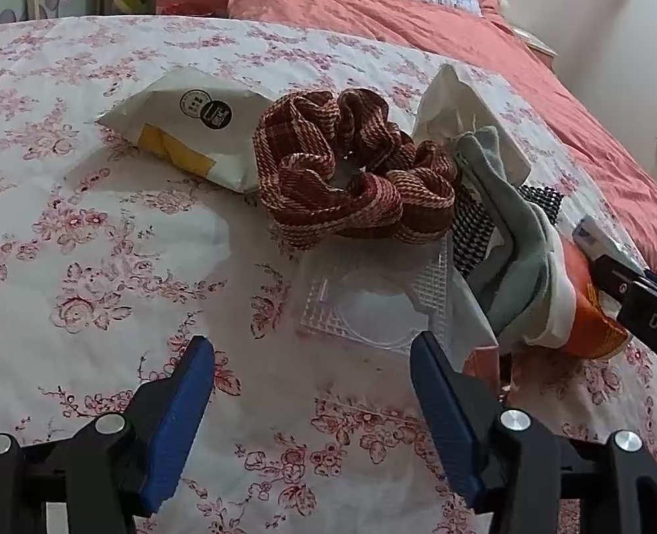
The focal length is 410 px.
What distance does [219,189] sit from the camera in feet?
0.707

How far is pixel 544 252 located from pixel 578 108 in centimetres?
166.7

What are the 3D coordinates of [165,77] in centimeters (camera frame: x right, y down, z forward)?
(-9.5, -10.9, 20.6)

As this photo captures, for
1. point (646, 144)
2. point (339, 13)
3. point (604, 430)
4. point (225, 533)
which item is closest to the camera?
point (225, 533)

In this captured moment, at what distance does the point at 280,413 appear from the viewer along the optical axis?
0.150m

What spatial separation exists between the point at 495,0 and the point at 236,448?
276.6 cm

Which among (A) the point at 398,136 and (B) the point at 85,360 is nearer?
(B) the point at 85,360

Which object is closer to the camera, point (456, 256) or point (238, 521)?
point (238, 521)

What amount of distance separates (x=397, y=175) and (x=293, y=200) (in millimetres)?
45

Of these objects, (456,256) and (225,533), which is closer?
(225,533)

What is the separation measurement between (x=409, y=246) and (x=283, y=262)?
62 millimetres

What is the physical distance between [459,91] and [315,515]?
0.661 feet

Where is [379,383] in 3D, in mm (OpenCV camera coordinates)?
(22, 50, 168)

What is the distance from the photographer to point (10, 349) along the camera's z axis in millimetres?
130

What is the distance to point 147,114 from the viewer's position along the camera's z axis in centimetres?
20.1

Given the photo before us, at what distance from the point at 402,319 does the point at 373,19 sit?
5.179ft

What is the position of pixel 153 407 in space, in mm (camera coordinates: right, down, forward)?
(-38, 32, 82)

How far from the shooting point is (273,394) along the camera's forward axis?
154 mm

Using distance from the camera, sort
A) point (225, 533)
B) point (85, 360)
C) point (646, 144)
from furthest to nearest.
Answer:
point (646, 144), point (85, 360), point (225, 533)

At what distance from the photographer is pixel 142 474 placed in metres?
0.064

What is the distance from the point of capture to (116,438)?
0.222 feet

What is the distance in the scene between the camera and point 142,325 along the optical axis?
6.17 inches

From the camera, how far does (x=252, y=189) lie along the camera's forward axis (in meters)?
0.202
